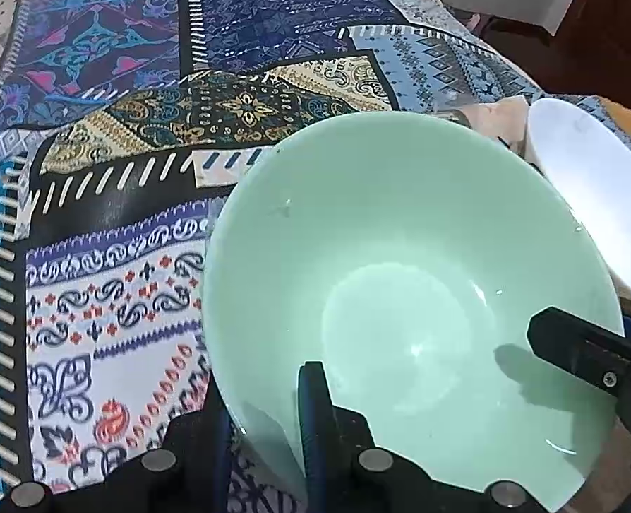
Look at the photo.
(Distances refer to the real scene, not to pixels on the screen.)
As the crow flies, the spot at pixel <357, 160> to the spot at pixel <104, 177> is 0.117m.
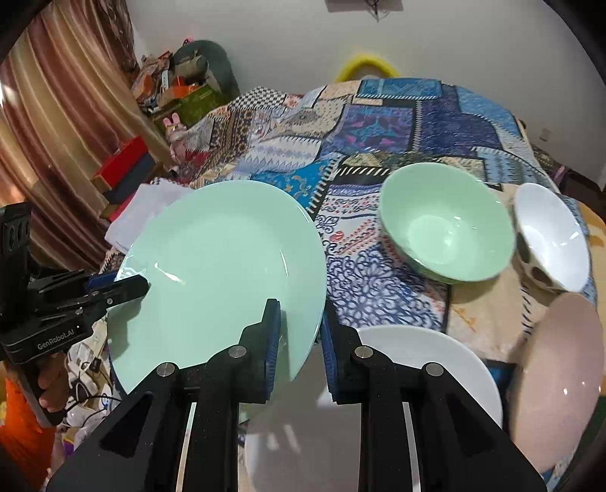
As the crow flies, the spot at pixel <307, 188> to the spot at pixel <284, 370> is 0.264m.
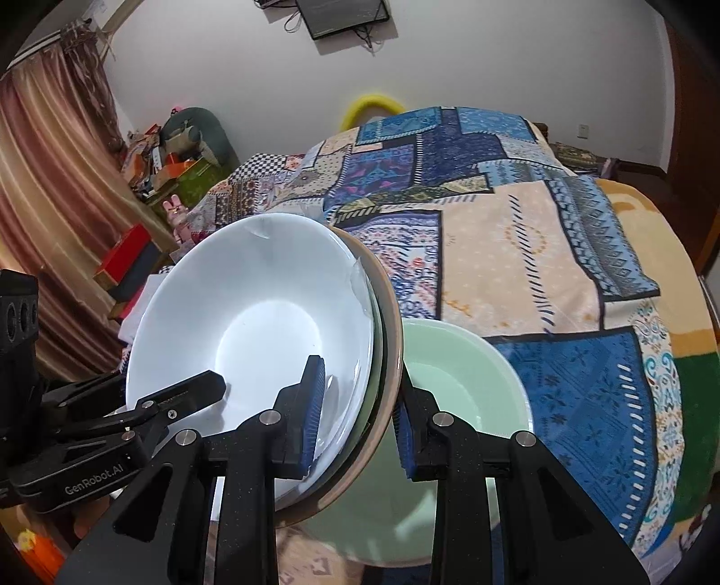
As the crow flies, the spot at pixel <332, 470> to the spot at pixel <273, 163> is 1.049m.
